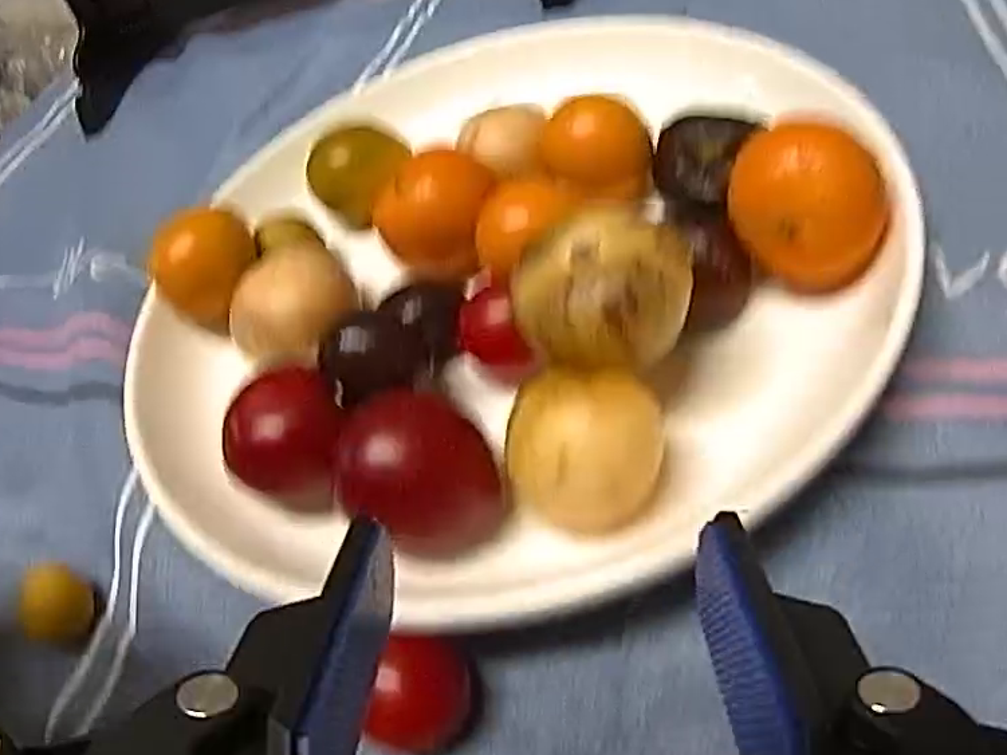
After mirroring the image top-to-bottom, is the white plate located at 764,400 on the right or left side? right
Scanning the photo bottom row first and moving up, which gets encountered later, the red tomato located at 423,684 or the dark purple fruit located at 697,152? the dark purple fruit
To crop away whatever lies beyond the orange located at 810,193, on the side opposite the red tomato located at 423,684, which edge of the image would you trim, left or right? right
Would the horizontal pixel coordinate of the centre be smaller than that of the dark purple fruit located at 697,152? yes
In standard pixel coordinates, does the dark purple fruit located at 697,152 have a larger x-coordinate than the red tomato located at 423,684? yes
With two side-by-side cameras at this spot, which would have the smaller pixel offset between views: the dark purple fruit located at 697,152 or the red tomato located at 423,684? the dark purple fruit
